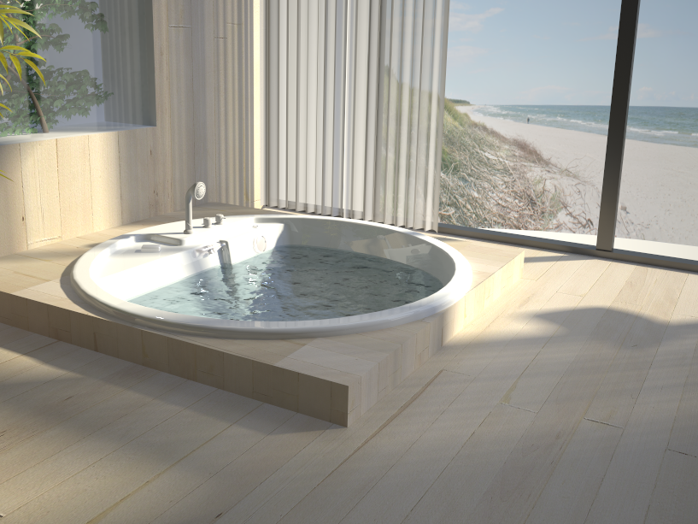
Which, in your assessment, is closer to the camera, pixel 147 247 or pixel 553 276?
pixel 147 247

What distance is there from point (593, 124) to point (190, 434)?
12.5 metres

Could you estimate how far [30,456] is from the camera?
1.94m

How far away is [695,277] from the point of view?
140 inches

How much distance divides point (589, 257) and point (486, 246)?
664 mm

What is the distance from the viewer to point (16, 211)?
318 centimetres

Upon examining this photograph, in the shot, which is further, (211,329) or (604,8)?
(604,8)

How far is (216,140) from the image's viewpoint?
13.9ft

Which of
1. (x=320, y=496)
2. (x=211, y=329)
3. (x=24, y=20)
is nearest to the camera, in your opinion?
(x=320, y=496)

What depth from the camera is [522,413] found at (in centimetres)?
222

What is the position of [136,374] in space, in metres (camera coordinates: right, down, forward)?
(-0.67, 0.35, 2.40)

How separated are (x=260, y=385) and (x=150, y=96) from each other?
2096mm

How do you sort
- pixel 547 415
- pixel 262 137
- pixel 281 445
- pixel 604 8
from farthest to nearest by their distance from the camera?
pixel 604 8
pixel 262 137
pixel 547 415
pixel 281 445

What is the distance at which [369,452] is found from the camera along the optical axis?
200 centimetres

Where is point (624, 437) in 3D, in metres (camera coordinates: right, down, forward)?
(0.76, 0.48, 2.10)

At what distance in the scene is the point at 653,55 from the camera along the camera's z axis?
12682 millimetres

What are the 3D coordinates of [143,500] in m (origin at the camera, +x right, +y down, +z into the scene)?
(-0.47, 0.55, 1.77)

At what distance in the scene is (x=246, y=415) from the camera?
2.17 metres

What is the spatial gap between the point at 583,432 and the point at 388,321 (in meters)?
0.69

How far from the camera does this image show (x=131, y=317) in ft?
8.12

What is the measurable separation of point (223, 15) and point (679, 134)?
10.8 meters

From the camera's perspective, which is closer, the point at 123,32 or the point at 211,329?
the point at 211,329

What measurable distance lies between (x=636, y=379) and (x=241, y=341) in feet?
4.17
